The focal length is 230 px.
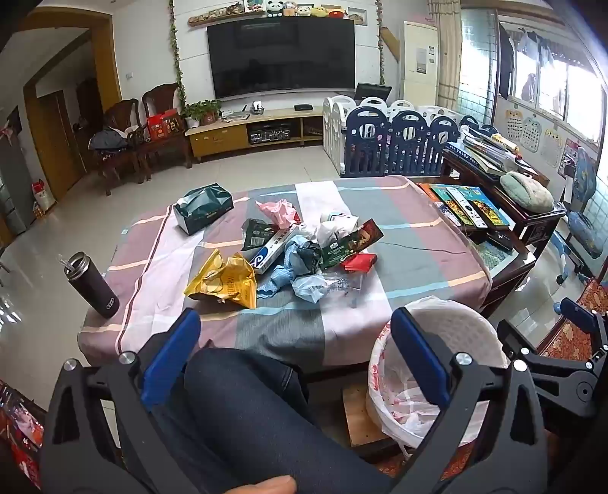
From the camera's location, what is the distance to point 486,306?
0.65m

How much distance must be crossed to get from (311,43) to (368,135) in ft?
5.04

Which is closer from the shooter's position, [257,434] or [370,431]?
[257,434]

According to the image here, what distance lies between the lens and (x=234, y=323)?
1.268 ft

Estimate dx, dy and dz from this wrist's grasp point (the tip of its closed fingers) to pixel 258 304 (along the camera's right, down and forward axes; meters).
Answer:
(-0.066, 0.078, 0.295)

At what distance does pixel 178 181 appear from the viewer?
6.831 ft

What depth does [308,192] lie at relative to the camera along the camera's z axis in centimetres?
72.3

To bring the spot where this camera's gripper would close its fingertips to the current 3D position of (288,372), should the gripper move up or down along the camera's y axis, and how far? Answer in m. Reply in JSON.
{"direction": "down", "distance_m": 0.168}

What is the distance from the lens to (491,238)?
50.0 cm

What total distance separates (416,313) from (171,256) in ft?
1.87

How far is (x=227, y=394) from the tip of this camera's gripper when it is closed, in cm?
20.1

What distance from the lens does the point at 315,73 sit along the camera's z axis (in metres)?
2.19

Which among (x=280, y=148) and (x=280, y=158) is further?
(x=280, y=148)

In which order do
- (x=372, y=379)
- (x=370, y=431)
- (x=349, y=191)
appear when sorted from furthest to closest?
(x=349, y=191) → (x=370, y=431) → (x=372, y=379)

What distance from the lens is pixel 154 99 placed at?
6.716 feet

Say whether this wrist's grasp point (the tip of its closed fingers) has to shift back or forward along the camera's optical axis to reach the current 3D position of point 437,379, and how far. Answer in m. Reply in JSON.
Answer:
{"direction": "back", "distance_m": 0.070}

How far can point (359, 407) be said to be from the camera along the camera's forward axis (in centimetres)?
45.0

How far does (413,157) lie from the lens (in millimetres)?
1723

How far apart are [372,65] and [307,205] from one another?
9.085 ft

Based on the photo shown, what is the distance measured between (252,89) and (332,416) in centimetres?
292.0

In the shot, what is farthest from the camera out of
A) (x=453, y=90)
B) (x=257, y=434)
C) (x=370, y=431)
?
(x=453, y=90)

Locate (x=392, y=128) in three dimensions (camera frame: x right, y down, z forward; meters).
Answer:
(0.770, -0.904, 1.553)

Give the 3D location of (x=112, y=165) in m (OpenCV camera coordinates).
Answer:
(-2.119, -0.922, 1.994)

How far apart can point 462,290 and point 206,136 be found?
2.48 m

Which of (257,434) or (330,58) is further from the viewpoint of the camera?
(330,58)

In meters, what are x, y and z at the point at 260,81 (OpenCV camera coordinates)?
(-0.386, -1.863, 2.182)

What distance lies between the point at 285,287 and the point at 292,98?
267.3 cm
